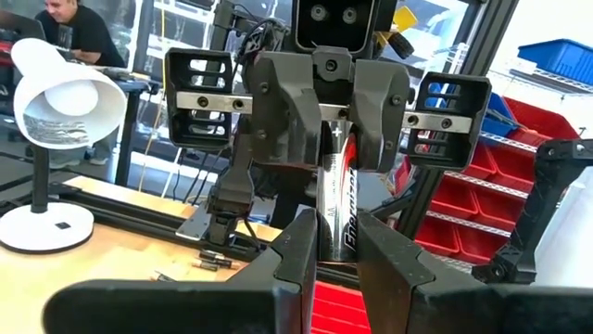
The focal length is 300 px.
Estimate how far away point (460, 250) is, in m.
2.299
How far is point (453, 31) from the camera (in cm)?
270.6
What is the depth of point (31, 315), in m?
0.379
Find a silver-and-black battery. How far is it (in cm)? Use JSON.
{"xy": [336, 174], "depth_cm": 10.2}
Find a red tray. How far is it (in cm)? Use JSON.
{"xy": [435, 237], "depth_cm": 241.8}
